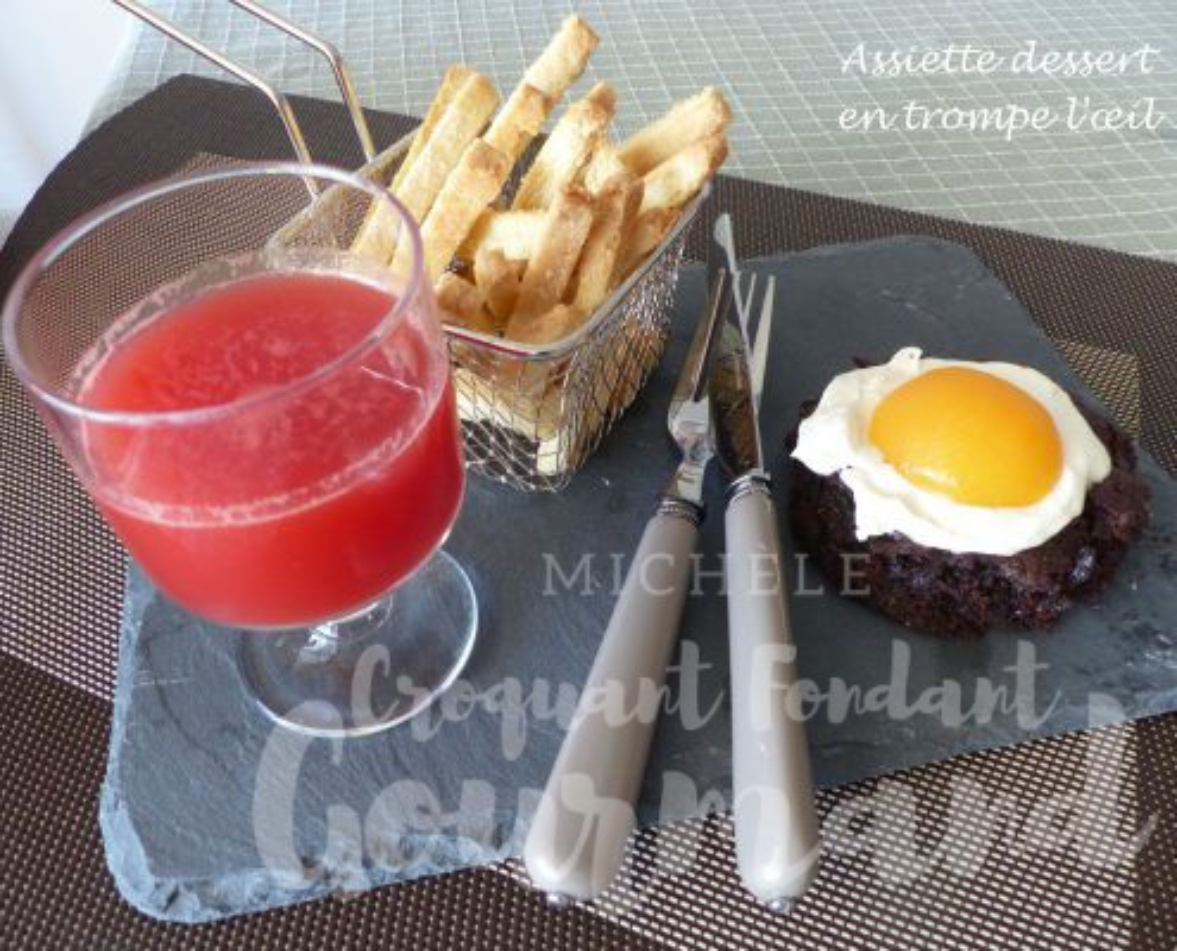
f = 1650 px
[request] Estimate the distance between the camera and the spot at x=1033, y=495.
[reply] 38.3 cm from the camera.
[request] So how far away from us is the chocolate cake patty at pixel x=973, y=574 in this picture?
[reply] Maybe 38.5 cm.
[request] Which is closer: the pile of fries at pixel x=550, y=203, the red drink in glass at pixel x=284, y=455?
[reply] The red drink in glass, I think.
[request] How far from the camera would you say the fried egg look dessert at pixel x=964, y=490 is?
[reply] It's roughly 38.2 cm from the lens.
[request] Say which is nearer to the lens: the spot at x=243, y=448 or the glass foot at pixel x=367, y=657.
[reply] The spot at x=243, y=448 is closer to the camera.
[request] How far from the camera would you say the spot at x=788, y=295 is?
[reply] Roughly 47.9 cm from the viewpoint.
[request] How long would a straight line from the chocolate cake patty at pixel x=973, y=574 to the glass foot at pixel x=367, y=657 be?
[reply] That's roughly 14.6 cm.
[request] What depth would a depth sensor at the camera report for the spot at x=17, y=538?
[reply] It's about 42.8 cm away.
